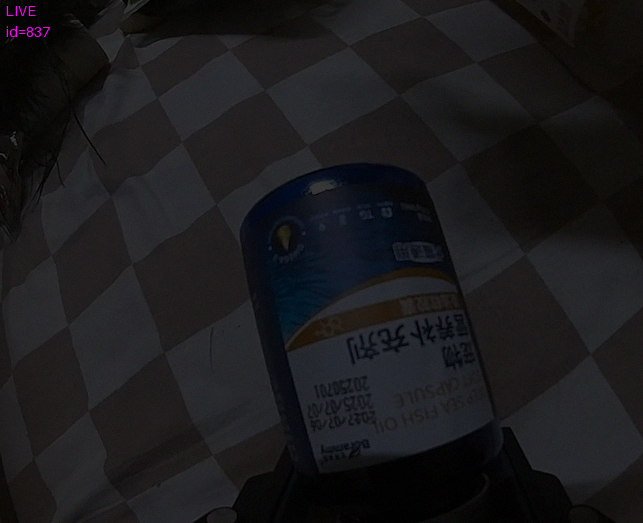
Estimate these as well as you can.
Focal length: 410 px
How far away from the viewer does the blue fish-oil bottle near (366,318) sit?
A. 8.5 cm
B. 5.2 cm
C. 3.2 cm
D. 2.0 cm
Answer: A
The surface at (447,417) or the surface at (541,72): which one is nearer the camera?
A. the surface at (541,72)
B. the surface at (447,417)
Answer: B
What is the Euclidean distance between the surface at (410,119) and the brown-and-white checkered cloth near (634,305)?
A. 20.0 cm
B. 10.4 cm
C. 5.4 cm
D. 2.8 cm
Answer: B
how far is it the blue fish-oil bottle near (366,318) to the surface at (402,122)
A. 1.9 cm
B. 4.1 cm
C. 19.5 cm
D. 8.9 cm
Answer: D
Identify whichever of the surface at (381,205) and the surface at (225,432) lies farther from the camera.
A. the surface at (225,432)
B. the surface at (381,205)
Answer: A
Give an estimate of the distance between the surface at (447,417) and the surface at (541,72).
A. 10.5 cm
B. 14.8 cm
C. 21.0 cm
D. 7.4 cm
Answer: B
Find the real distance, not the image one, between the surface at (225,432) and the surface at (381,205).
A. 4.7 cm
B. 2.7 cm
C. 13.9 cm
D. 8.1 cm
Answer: D
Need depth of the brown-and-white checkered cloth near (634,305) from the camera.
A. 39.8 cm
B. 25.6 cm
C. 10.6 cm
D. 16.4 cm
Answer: C
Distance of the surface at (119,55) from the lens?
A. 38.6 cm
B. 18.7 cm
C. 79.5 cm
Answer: B
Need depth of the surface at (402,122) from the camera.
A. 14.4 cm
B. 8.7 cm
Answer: A
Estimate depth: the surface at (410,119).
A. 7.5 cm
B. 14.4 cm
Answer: B
